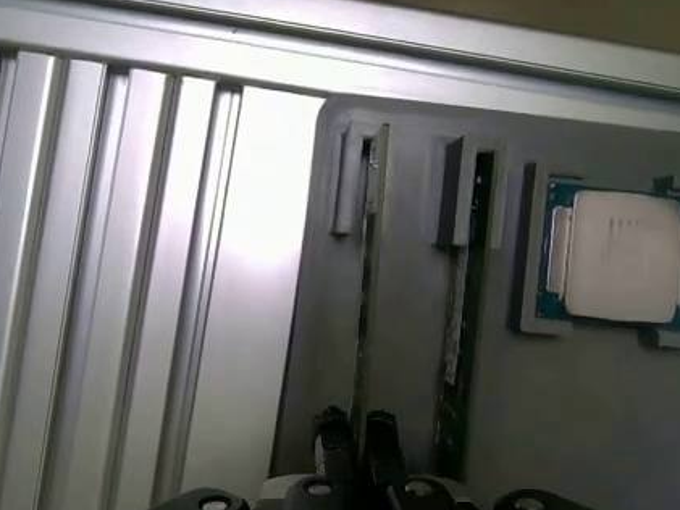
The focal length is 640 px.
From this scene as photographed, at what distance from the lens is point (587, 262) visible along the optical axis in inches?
8.35

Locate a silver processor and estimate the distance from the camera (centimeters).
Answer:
(625, 255), 21.3 centimeters

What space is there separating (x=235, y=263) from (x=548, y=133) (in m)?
0.118

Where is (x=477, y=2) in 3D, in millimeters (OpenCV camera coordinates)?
(234, -432, 1093)

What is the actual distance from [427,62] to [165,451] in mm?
169

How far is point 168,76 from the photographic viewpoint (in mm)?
221

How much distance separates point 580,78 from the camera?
0.235m

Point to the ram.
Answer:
(367, 283)

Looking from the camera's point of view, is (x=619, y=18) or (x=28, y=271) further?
(x=619, y=18)

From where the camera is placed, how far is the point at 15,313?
21.5 centimetres

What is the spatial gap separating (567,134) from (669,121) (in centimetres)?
4.3

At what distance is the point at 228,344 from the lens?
22.1cm

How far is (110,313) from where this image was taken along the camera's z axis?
219mm

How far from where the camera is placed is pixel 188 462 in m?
0.220

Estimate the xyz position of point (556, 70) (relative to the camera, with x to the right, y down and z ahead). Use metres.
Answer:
(0.078, -0.067, 0.232)

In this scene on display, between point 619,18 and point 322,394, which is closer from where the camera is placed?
point 322,394

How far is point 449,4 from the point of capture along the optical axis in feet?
3.571

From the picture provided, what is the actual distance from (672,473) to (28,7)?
0.924 ft
